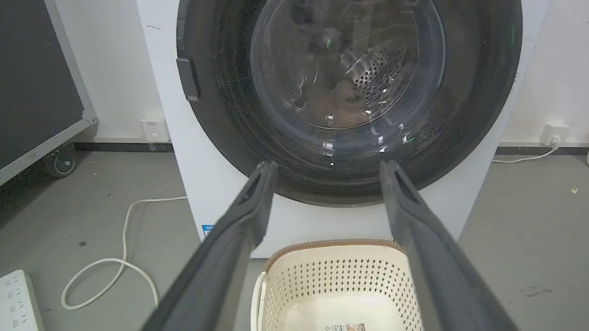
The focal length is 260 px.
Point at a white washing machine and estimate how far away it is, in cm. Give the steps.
Pixel: (336, 68)
Endpoints: (164, 111), (509, 111)
Apparent span = 509 − 164 = 345 px
True span ≈ 59.7 cm
Distance = focal length × true span / apparent span = 260 × 59.7 / 345 = 45.0 cm
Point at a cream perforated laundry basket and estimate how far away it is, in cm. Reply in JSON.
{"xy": [334, 287], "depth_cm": 58.1}
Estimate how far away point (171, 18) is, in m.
0.365
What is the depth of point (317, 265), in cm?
54.9
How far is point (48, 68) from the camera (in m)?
0.810
